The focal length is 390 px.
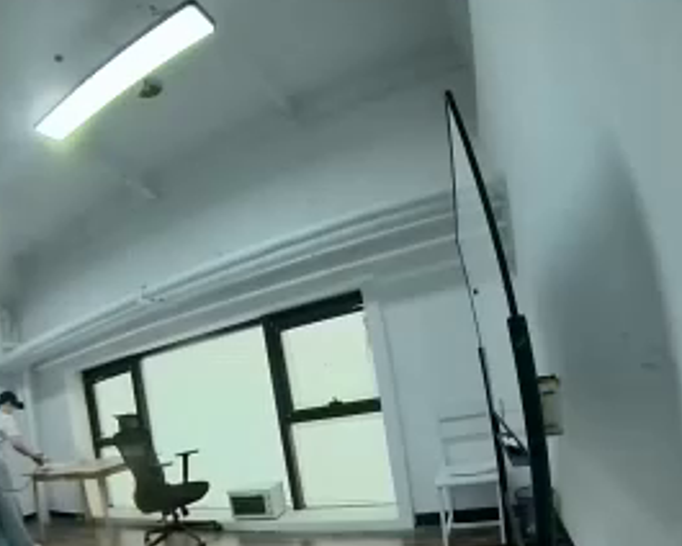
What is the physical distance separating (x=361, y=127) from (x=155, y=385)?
311.2 centimetres

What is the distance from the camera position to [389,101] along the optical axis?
3.00 meters

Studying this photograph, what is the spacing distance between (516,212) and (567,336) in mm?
839

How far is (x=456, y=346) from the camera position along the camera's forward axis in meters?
2.58

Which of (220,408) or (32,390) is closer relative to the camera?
(220,408)

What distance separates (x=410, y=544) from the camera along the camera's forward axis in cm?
208.6

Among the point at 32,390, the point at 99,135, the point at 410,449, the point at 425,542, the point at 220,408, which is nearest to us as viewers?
the point at 425,542

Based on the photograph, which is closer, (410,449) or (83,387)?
(410,449)

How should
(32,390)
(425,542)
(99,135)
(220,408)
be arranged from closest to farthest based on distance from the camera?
(425,542), (99,135), (220,408), (32,390)

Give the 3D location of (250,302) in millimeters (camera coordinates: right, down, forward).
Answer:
(-735, 228, 3157)

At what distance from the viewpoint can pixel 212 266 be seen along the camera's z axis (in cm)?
264.8

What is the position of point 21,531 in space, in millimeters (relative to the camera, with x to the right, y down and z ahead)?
(-2772, 2085, 2190)

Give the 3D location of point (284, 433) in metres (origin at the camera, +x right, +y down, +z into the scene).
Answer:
(-0.464, 1.337, 3.045)

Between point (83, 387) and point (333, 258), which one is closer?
point (333, 258)

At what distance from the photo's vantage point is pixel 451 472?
2.16 meters

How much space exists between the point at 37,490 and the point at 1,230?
285.6cm

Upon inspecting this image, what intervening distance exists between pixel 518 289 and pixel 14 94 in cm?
375.6

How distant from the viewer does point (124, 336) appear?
351.8cm

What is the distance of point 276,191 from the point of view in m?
3.11

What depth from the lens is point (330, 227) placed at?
2.45 metres

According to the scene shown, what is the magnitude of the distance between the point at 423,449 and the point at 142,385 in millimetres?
2981

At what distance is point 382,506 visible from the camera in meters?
2.68

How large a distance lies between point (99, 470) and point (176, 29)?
10.400 ft
